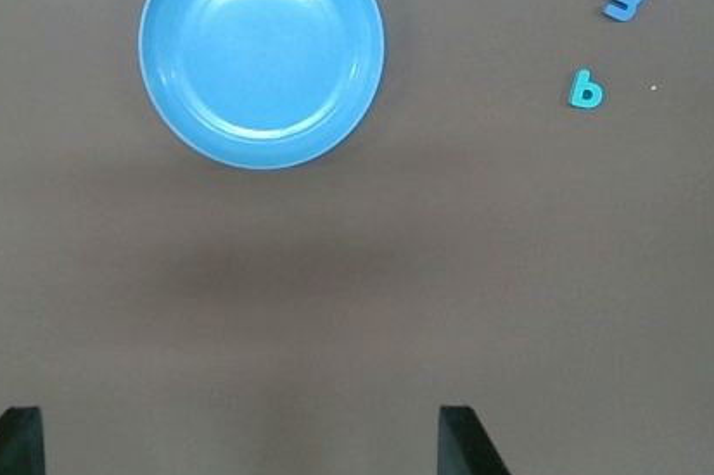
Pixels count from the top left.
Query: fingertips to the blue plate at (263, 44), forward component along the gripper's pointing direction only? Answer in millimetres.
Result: Approximately 405 mm.
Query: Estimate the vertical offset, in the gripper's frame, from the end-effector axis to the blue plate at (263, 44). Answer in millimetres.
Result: 130 mm up.
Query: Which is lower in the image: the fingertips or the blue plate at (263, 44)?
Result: The fingertips.
